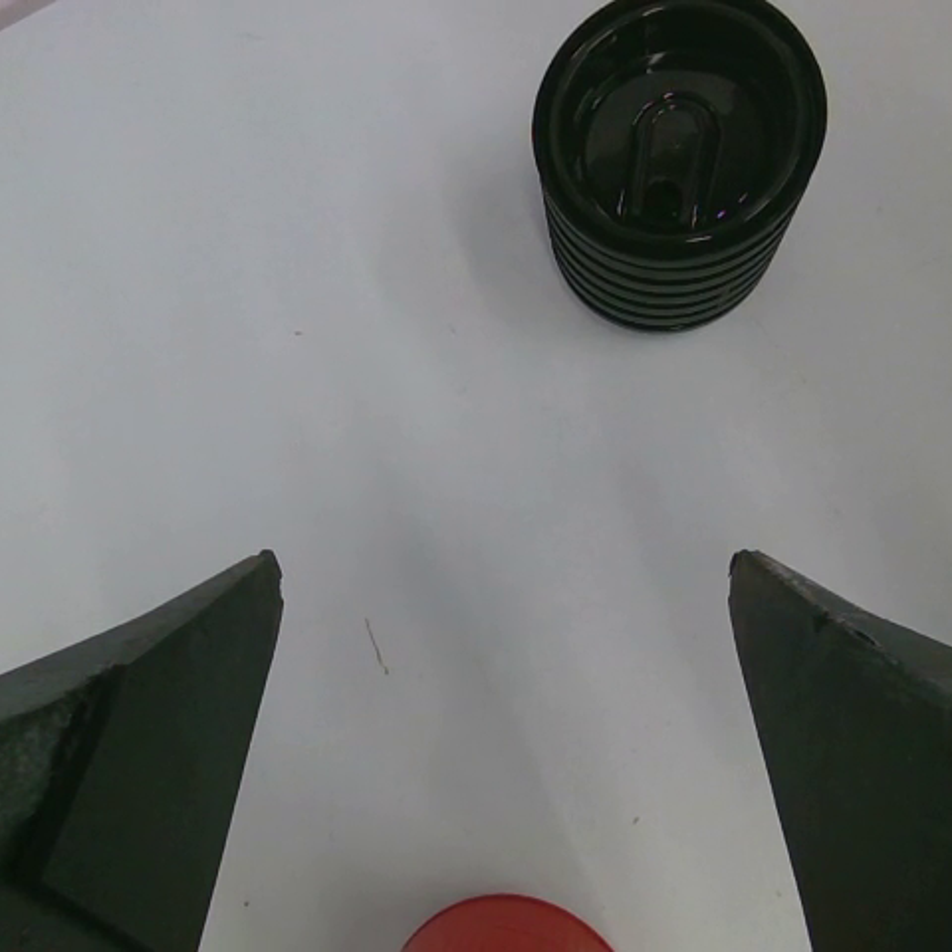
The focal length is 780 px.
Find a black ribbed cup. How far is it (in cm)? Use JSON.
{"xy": [683, 108], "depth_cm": 26.2}
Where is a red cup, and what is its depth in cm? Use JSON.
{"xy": [492, 923], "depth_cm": 29.4}
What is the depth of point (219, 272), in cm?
37.3
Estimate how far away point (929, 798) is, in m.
0.079
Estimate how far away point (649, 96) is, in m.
0.265
